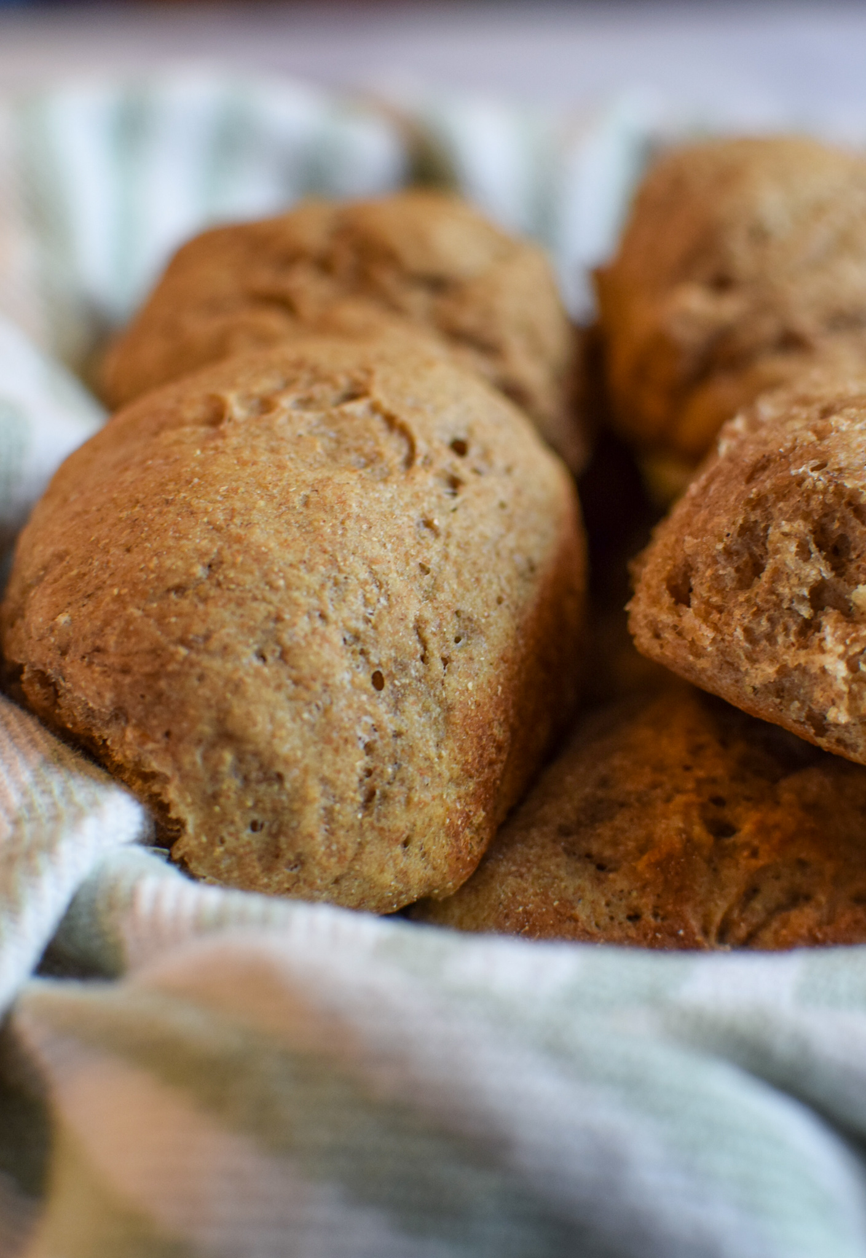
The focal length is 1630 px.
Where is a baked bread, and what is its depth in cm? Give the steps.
Position in the image: (365, 296)
Edges: (158, 289), (565, 315)
Span in the image = √((565 - 158)² + (315 - 289)²) = 408 px
Physical span ≈ 6.0 cm
Depth = focal length × physical span / span in the image = 1630 × 6.0 / 408 = 24.0 cm
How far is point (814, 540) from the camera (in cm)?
17.3
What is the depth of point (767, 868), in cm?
18.6
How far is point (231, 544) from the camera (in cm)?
18.0
